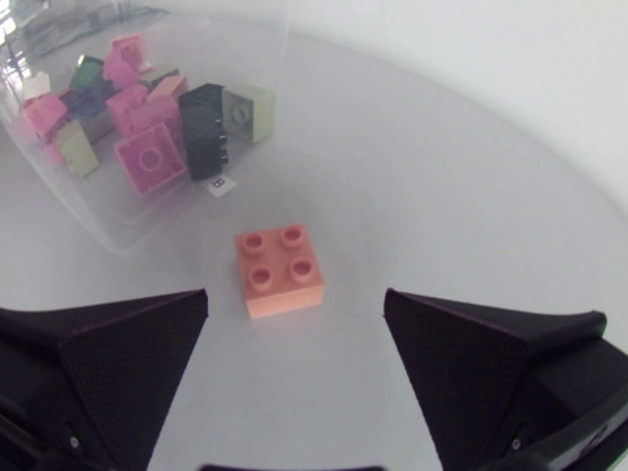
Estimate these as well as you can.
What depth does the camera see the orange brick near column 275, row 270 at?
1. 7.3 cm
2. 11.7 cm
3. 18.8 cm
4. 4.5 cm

2.

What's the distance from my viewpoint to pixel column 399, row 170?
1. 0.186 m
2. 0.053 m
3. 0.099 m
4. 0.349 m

1.

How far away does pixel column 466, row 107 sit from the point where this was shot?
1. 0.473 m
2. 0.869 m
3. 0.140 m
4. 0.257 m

4.

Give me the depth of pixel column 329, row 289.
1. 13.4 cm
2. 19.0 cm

1.

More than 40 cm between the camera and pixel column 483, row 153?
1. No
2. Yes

1.

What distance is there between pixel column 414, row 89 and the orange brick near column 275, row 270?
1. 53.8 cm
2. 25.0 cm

2.

